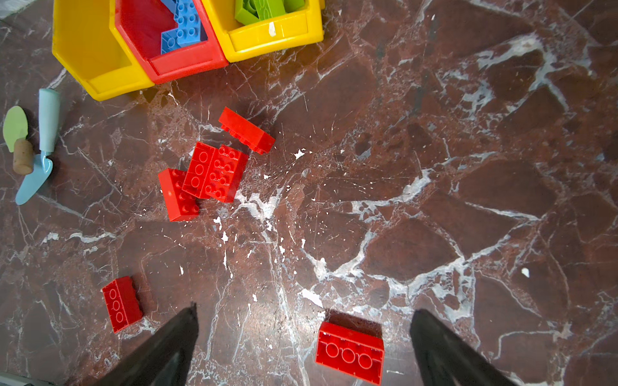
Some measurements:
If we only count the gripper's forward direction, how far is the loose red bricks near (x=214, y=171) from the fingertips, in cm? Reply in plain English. Projected onto the approach axis, the distance from the fingertips to the loose red bricks near (x=214, y=171) comes to 20 cm.
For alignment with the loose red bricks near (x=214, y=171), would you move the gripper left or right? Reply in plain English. With respect to the fingers, the loose red bricks near (x=214, y=171) is located on the left.
